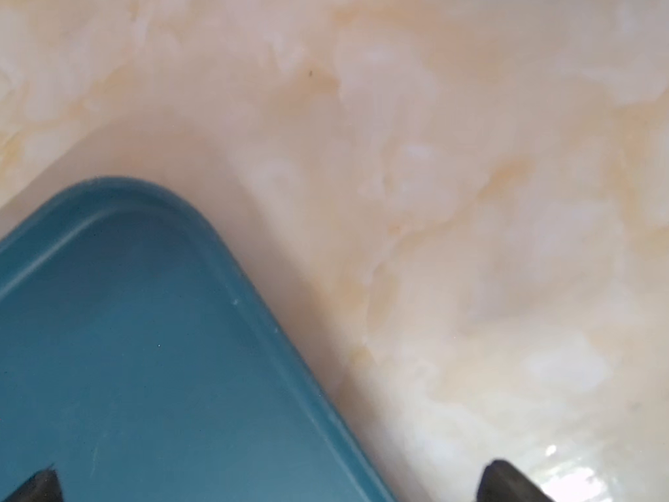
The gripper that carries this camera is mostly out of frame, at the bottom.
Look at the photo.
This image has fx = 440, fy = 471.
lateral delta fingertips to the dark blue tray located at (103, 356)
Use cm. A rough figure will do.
5 centimetres left

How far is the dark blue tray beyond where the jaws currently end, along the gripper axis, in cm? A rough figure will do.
5 centimetres

